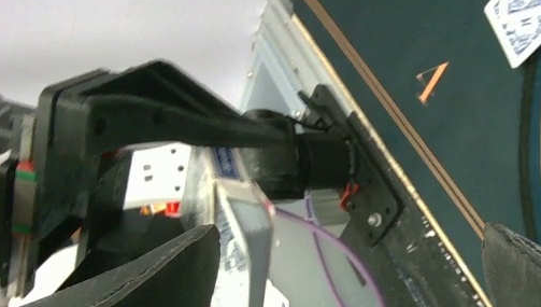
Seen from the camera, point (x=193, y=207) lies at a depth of 10.0 inches.
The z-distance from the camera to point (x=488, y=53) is 13.7 inches.
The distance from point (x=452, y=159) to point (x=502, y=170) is 2.1 inches.
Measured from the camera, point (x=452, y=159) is 15.2 inches away.
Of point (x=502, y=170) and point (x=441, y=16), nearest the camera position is point (x=502, y=170).
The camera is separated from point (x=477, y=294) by 14.3 inches.
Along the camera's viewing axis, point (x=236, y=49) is 29.1 inches out.
